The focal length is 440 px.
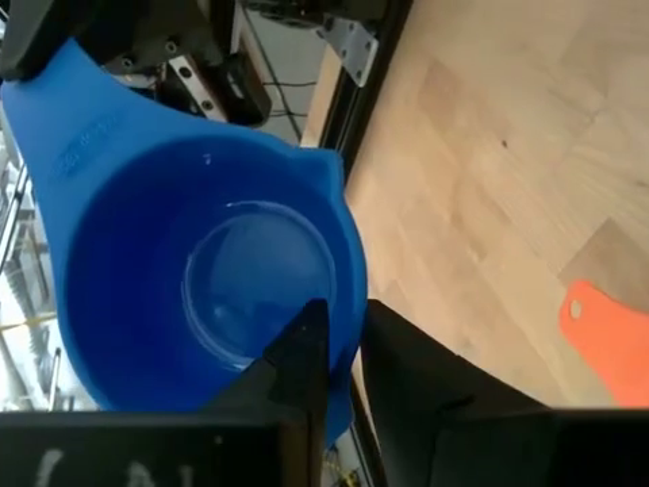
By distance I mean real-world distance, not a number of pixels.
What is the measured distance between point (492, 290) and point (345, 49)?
1.028ft

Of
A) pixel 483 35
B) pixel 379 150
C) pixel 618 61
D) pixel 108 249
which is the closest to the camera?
pixel 108 249

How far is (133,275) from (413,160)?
1.070ft

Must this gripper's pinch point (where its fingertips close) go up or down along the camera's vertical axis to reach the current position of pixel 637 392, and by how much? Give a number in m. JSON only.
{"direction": "down", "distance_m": 0.054}

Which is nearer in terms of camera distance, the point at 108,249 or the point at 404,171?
the point at 108,249

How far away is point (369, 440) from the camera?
1.567ft

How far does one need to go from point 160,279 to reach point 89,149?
44 mm

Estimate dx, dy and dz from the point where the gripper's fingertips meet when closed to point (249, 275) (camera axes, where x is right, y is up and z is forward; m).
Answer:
(-0.030, 0.010, 0.029)

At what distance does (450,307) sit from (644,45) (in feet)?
0.702

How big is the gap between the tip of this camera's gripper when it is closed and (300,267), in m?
0.030

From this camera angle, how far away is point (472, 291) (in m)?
0.338

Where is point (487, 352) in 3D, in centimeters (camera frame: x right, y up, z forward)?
(11.9, -8.0, 32.5)

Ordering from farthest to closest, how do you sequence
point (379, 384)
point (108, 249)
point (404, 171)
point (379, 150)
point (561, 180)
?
point (379, 150), point (404, 171), point (561, 180), point (108, 249), point (379, 384)

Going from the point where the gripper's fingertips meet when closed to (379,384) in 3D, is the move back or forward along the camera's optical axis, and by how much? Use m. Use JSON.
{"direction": "back", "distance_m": 0.019}

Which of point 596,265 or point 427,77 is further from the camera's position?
point 427,77

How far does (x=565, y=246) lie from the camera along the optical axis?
263 mm

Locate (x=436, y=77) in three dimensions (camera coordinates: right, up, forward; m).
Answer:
(0.095, 0.141, 0.378)

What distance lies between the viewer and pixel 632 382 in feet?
0.732

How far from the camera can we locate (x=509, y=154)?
11.97 inches

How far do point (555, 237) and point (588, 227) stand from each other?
23mm

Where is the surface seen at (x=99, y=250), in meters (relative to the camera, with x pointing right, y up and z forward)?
(-0.065, -0.002, 0.124)

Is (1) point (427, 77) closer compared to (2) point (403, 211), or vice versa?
(1) point (427, 77)

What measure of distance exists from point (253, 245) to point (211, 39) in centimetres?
11.3

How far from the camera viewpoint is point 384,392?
0.086m

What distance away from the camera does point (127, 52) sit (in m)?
0.175

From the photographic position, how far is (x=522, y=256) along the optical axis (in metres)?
0.293

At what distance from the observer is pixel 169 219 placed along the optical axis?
13.1 centimetres
